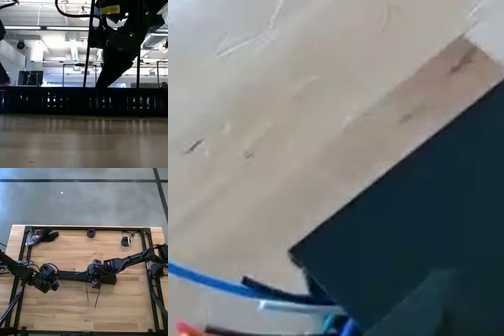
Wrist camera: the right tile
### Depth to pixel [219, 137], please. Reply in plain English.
From the viewpoint of this photo, pixel [219, 137] is 20.2 cm away.

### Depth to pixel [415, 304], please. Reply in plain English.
From the viewpoint of this photo, pixel [415, 304] is 8.7 cm away.

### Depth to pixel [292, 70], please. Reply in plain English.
From the viewpoint of this photo, pixel [292, 70] is 21.6 cm away.

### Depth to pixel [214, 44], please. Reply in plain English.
From the viewpoint of this photo, pixel [214, 44] is 22.0 cm away.

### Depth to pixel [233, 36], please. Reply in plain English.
From the viewpoint of this photo, pixel [233, 36] is 22.2 cm away.

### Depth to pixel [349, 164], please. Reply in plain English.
From the viewpoint of this photo, pixel [349, 164] is 19.7 cm away.

